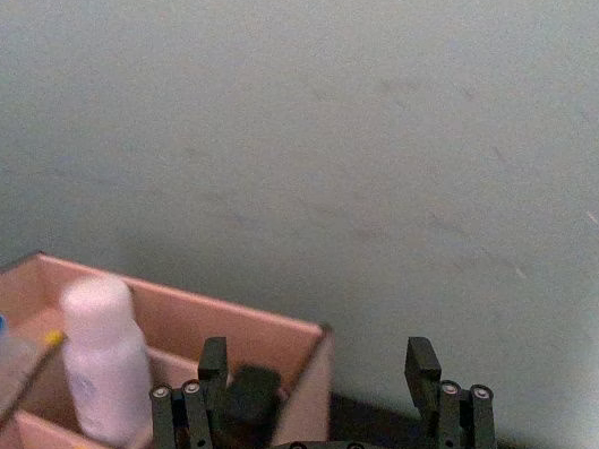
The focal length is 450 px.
- From where this photo was taken, how far away is pixel (345,409)?
A) 41.4 cm
B) 65.3 cm
- A
- Relative to the camera, is pixel (44,426) farther off than pixel (135,114)?
A) Yes
B) No
- B
- pixel (277,400) or pixel (290,296) nearer to camera
A) pixel (290,296)
B) pixel (277,400)
- B
- How far back from the lens is pixel (219,137)?
A) 25.4 cm
B) 16.8 cm
C) 38.4 cm
- C
- What's the distance from my viewpoint to pixel (238,186)?
A) 39.6 cm
B) 23.3 cm
- A
